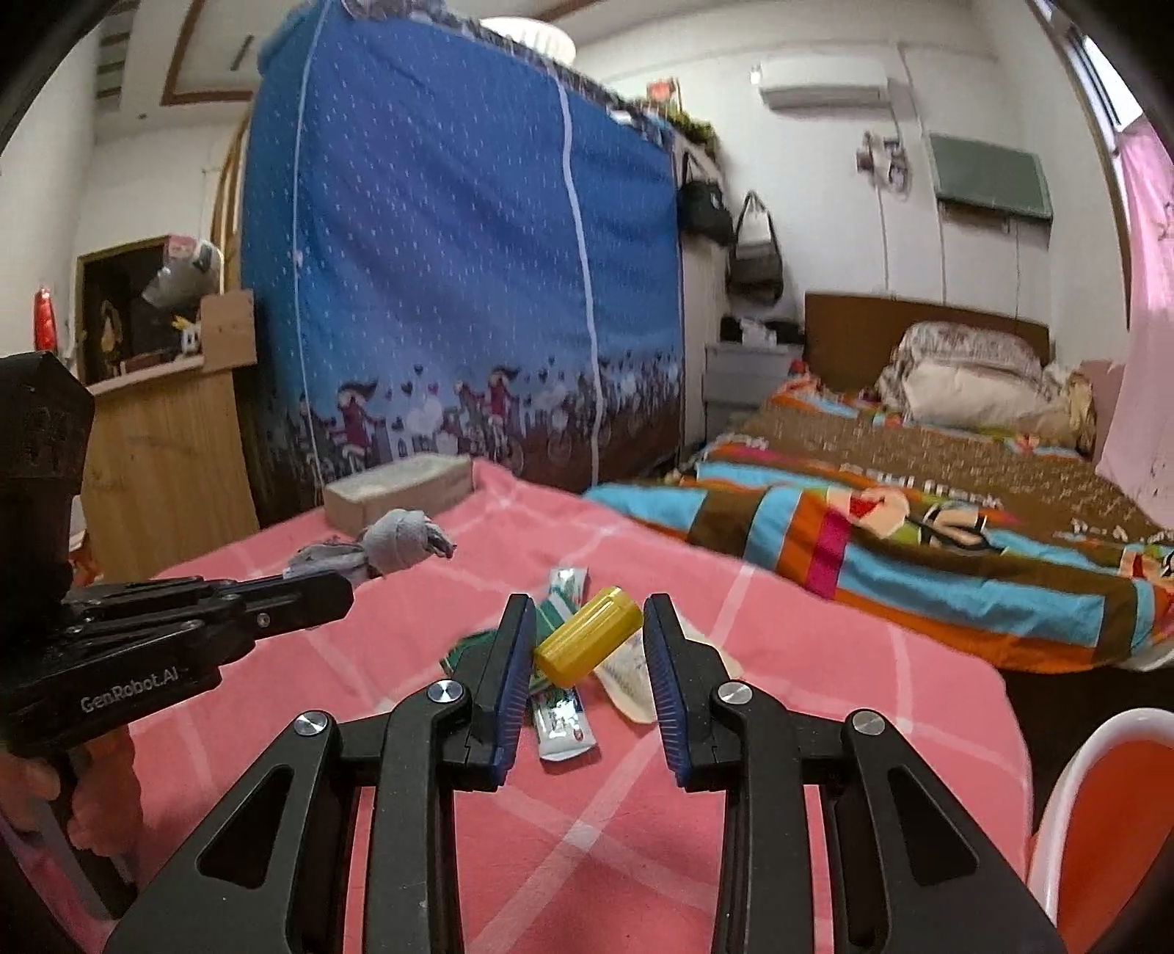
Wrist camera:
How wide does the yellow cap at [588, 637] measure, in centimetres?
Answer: 1.4 centimetres
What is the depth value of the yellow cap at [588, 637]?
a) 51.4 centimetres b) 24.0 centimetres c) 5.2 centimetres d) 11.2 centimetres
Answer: d
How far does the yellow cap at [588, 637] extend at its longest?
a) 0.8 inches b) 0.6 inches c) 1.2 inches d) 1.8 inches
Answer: c
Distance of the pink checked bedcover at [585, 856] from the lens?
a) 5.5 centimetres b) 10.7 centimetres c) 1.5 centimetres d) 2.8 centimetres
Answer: b
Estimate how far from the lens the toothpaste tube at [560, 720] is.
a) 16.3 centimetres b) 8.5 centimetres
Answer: a
